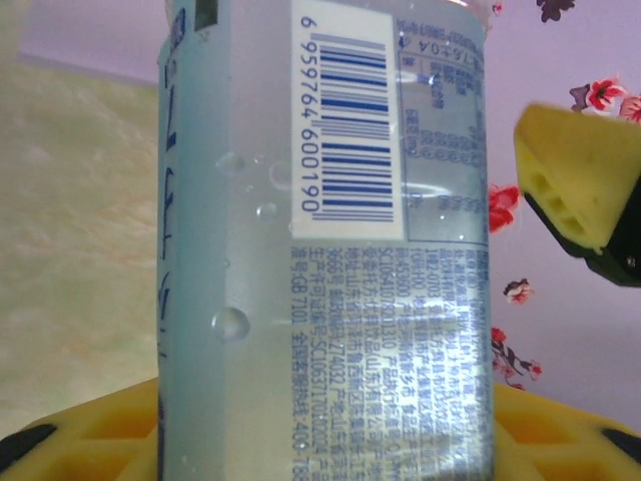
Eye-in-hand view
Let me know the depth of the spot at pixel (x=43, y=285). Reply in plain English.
0.267m.

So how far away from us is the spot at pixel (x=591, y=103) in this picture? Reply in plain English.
I'd say 0.539m.

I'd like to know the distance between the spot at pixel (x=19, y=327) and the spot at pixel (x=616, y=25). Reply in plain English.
Roughly 0.720m.

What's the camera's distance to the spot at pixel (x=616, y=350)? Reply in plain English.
That's 0.560m.

